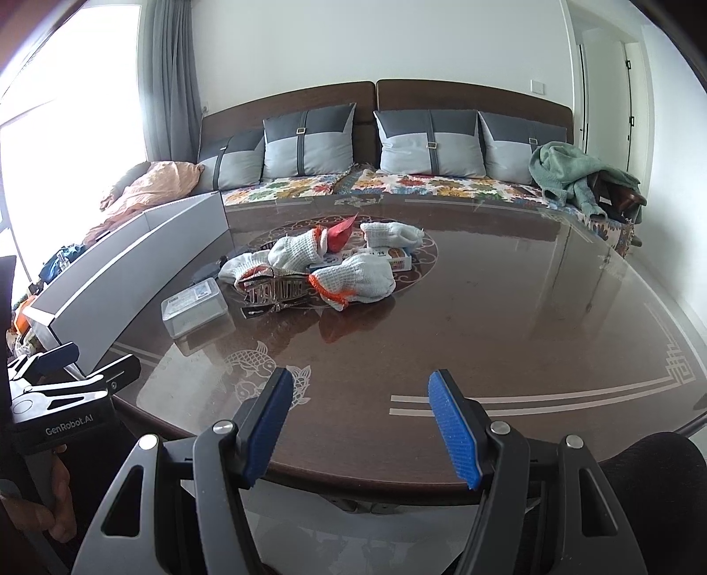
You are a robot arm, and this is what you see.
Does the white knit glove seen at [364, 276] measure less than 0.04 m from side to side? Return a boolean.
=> false
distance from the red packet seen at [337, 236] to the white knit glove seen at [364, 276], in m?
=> roughly 0.086 m
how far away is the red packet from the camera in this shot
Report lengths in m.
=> roughly 0.355 m
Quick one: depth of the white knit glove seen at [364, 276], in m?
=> roughly 0.304 m
